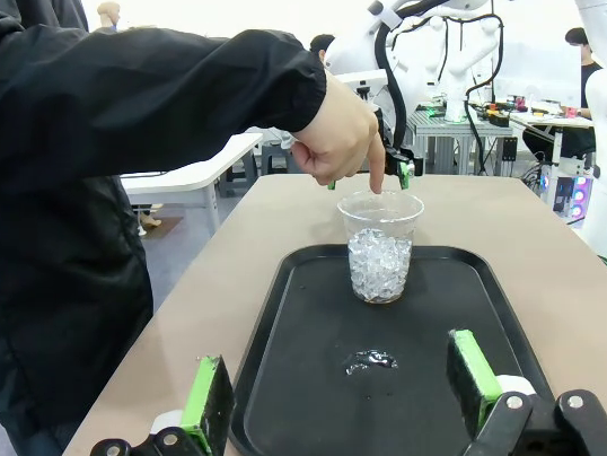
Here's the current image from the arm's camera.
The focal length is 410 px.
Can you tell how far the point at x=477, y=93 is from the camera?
263 cm.
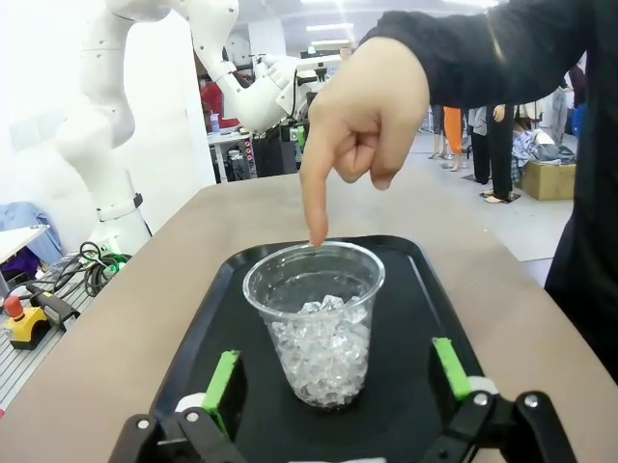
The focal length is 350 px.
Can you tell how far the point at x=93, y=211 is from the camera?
186 cm.
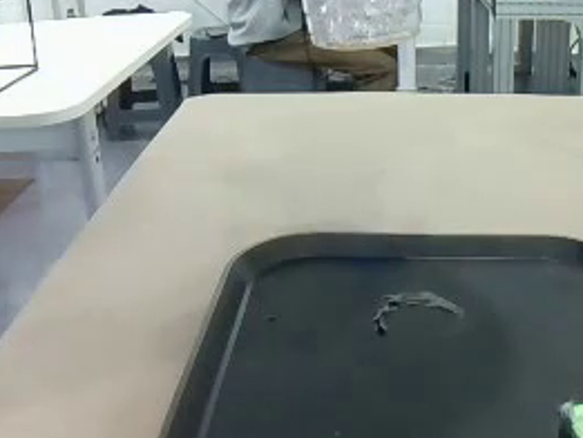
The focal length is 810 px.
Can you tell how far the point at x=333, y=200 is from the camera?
65 cm.
